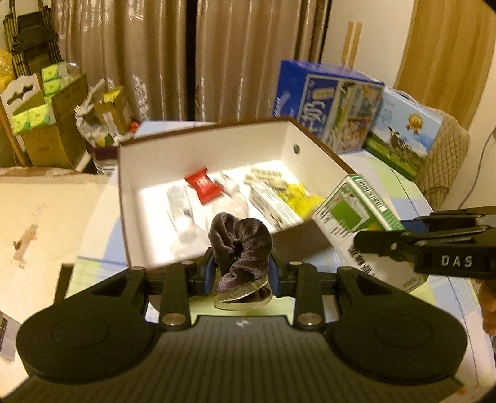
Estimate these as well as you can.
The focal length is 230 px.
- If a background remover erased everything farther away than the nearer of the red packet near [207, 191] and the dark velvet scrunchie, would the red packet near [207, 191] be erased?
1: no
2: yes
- 2
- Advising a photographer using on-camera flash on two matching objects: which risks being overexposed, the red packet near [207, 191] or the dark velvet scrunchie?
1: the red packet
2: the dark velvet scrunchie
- 2
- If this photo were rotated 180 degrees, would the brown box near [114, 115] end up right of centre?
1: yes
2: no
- 1
